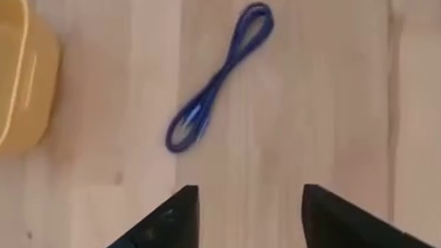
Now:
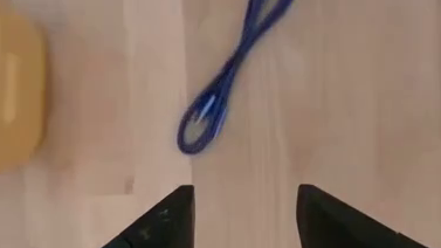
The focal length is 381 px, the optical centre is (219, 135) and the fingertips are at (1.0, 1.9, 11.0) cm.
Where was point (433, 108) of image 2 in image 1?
[380, 127]
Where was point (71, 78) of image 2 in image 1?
[78, 81]
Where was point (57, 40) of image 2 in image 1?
[70, 48]
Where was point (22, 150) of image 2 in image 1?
[30, 138]
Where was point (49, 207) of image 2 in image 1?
[47, 193]
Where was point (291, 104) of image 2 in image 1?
[264, 116]
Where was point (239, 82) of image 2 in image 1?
[221, 95]
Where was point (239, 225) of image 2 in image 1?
[213, 217]
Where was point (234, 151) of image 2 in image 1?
[213, 152]
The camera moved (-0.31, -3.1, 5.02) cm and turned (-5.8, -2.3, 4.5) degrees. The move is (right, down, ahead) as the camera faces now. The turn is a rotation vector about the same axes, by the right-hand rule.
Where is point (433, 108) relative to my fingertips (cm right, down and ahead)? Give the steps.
In image 1: (380, 127)
Lens distortion: small
Corrected for the turn = (380, 127) rotated by (5.8, 2.3, -4.5) degrees = (397, 74)
Parallax in x = 397 - 433 = -36 px
Pixels from centre = 397 - 219 = 178 px
Depth = (focal length * move right - pixels from centre * move ahead) / parallax = (381 * (-0.31) - 178 * 5.02) / (-36) = (-118.11 - 893.56) / (-36) = -1011.67 / (-36) = 28.1 cm
Right of the camera = (x - centre x) * depth / focal length = (433 - 219) * 28.1 / 381 = 15.8 cm
Down from the camera = (y - centre y) * depth / focal length = (108 - 135) * 28.1 / 381 = -2.0 cm
Offset = (right, down, depth) - fingertips = (15.8, -2.0, 28.1) - (1.0, 1.9, 11.0) = (14.8, -3.9, 17.1) cm
Would closing now pinch that exact spot? no
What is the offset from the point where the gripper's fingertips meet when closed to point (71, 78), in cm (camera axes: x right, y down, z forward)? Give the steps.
In image 1: (78, 81)
Lens distortion: small
Corrected for the turn = (78, 81) rotated by (5.8, 2.3, -4.5) degrees = (87, 53)
Parallax in y = 53 - 78 = -25 px
Pixels from centre = 53 - 135 = -82 px
Depth = (focal length * move down - pixels from centre * move ahead) / parallax = (381 * (-3.1) - (-82) * 5.02) / (-25) = (-1181.1 - (-411.64)) / (-25) = -769.46 / (-25) = 30.8 cm
Right of the camera = (x - centre x) * depth / focal length = (71 - 219) * 30.8 / 381 = -12.0 cm
Down from the camera = (y - centre y) * depth / focal length = (78 - 135) * 30.8 / 381 = -4.6 cm
Offset = (right, down, depth) - fingertips = (-12.0, -4.6, 30.8) - (1.0, 1.9, 11.0) = (-13.0, -6.5, 19.8) cm
Would closing now pinch that exact spot? no
